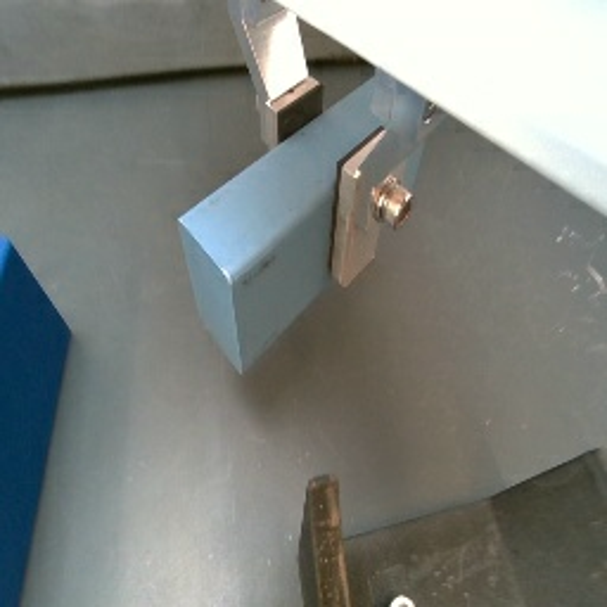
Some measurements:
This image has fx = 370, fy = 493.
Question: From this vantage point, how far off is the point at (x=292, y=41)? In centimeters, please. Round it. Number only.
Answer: 14

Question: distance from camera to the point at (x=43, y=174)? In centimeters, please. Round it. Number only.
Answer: 23

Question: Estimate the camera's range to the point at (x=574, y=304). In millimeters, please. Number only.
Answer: 195

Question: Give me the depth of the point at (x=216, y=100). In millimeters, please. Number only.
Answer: 267

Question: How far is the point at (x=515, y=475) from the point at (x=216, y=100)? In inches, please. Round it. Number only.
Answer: 10

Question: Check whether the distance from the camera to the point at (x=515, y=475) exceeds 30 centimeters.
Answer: no

